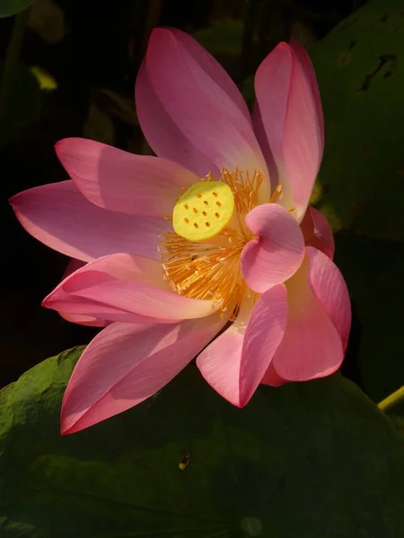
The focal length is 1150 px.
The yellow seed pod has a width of three centimetres.
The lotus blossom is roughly sixteen centimetres across.
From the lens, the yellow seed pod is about fifty-one centimetres away.
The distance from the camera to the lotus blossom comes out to fifty-two centimetres.
